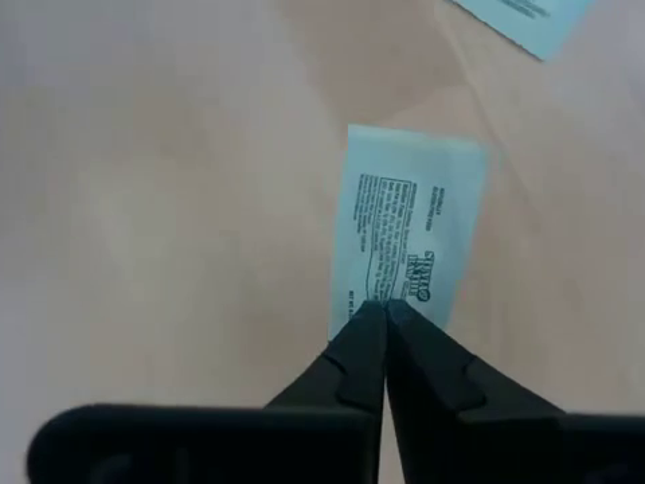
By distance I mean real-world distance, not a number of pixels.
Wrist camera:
direct distance point x=39, y=317–point x=515, y=45 ... 19 centimeters
distance between point x=624, y=226 and point x=567, y=245 ... 2 centimeters
estimated depth of point x=515, y=45 ... 14 centimeters
point x=143, y=155 distance to camera ... 16 centimeters
depth reading for point x=567, y=245 ... 14 centimeters
depth to point x=624, y=226 ... 14 centimeters
camera range to point x=255, y=71 ... 15 centimeters
